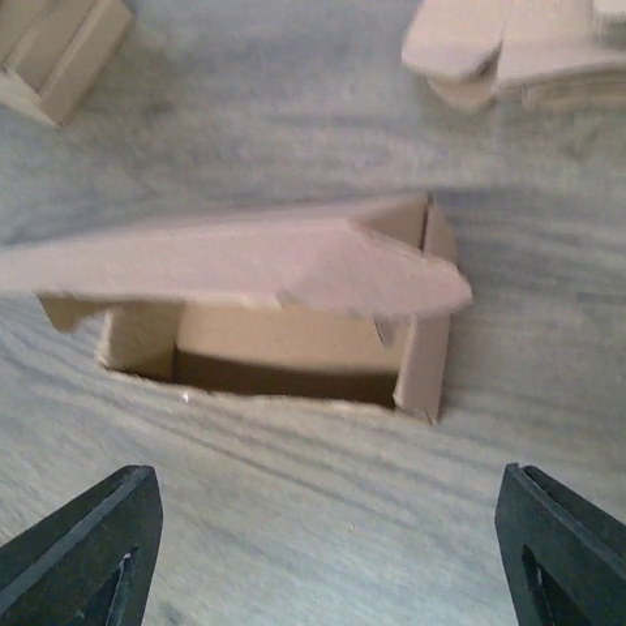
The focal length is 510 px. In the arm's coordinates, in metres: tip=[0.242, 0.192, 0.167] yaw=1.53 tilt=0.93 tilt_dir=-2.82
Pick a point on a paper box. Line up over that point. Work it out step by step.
Paper box: pixel (325, 303)
Where the gripper would land: (480, 518)
Error right in the picture ≈ -0.002 m
Error up in the picture ≈ 0.040 m
Picture right, in the arm's axes = (cos(yaw), sin(yaw)) = (cos(1.53), sin(1.53)) = (0.041, 0.999)
Picture up, in the arm's axes = (-sin(yaw), cos(yaw)) = (-0.999, 0.041)
Move = error right · picture right + error up · picture up = -0.002 · (0.041, 0.999) + 0.040 · (-0.999, 0.041) = (-0.040, 0.000) m
New position = tip + move = (0.242, 0.192) + (-0.040, 0.000) = (0.202, 0.192) m
Distance to move = √((-0.040)² + 0.000²) = 0.040 m
Already lined up (within 0.02 m)? 0.040 ≥ 0.02, so no
